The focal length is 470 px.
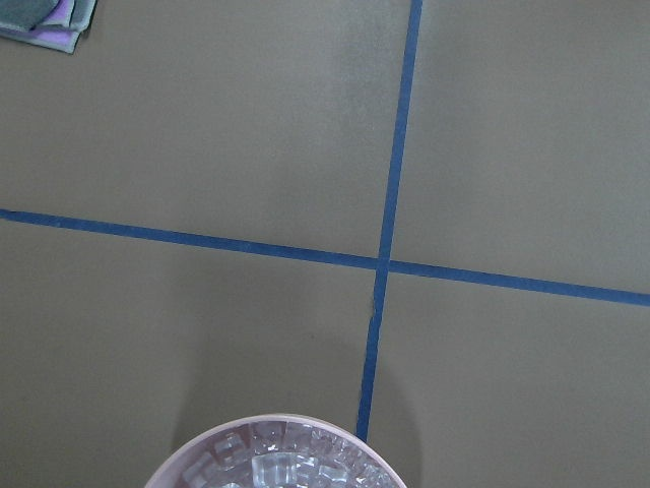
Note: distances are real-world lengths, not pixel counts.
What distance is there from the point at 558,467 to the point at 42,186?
50.4 cm

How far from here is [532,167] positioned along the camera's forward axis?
0.408 m

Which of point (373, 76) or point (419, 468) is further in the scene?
point (373, 76)

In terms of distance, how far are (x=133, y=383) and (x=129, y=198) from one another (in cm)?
16.1

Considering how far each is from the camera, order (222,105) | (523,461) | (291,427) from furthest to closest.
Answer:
1. (222,105)
2. (523,461)
3. (291,427)

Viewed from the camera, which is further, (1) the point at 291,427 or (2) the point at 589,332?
(2) the point at 589,332

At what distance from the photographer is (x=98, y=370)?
0.402 meters

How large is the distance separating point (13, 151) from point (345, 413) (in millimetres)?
377

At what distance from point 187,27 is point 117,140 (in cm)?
12.3

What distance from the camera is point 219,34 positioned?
0.433 m

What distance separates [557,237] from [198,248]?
30.9 cm

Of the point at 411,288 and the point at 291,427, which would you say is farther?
the point at 411,288

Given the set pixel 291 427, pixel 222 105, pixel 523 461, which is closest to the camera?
pixel 291 427

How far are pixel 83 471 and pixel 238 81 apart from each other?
36.1cm

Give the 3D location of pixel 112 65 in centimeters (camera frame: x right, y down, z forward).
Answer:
(-19.8, -16.3, 43.3)

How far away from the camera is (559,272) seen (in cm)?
39.8

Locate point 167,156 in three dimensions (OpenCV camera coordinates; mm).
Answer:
(-143, -78, 421)

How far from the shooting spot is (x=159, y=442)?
0.393 m

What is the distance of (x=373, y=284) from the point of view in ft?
1.320

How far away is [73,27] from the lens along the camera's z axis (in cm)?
43.1

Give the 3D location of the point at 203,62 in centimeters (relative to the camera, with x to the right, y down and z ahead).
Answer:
(-11.2, -16.5, 43.0)

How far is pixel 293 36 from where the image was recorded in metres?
0.430

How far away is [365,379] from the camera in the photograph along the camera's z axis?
1.291 feet
